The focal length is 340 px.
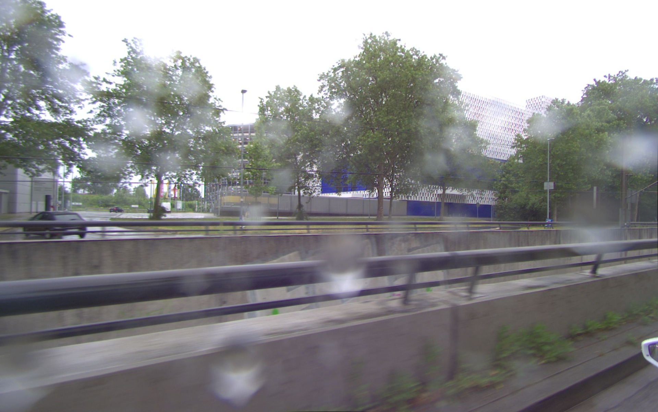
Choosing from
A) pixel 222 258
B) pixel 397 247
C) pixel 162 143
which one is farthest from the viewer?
pixel 162 143

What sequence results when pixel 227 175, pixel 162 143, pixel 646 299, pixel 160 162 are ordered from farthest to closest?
pixel 227 175 → pixel 162 143 → pixel 160 162 → pixel 646 299

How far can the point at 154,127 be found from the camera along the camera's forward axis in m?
34.1

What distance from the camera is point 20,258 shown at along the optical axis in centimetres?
725

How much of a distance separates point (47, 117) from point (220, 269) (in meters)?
35.1

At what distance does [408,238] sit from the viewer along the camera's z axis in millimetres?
13027

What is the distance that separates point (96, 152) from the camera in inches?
1317

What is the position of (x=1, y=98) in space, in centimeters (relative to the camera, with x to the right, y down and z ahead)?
(-2837, -907, 2902)

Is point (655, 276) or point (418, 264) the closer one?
point (655, 276)

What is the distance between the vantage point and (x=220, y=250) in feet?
30.7

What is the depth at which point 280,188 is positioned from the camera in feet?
141

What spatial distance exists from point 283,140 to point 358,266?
2823 centimetres

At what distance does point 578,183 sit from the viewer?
137ft

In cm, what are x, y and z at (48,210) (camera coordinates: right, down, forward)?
(-2674, 21, 3193)

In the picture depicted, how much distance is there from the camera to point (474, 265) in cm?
1510

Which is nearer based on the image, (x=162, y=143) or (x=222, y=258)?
(x=222, y=258)

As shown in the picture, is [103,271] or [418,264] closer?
[103,271]

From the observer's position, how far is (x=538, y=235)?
17.8 m

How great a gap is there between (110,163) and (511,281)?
103ft

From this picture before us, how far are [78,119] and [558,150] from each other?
173 feet

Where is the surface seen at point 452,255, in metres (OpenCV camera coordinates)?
(5.15, 1.90, 14.35)

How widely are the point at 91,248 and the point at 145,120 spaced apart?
23.4 metres

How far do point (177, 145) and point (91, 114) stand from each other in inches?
312
